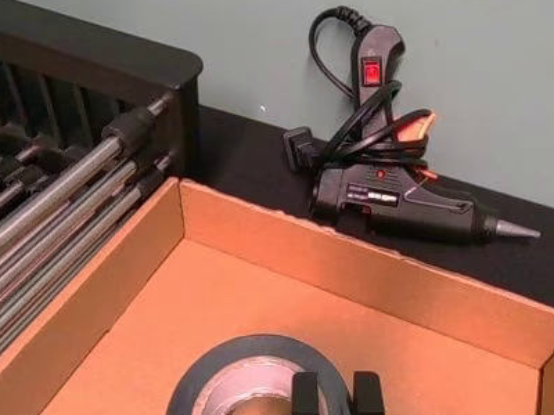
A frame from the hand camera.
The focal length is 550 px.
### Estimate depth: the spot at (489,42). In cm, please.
28.0cm

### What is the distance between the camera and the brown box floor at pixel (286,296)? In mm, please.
269mm

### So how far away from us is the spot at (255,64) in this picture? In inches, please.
14.0in

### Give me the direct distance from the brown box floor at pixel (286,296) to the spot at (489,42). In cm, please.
16.9cm

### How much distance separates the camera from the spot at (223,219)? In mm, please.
272mm

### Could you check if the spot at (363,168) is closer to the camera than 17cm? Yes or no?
no

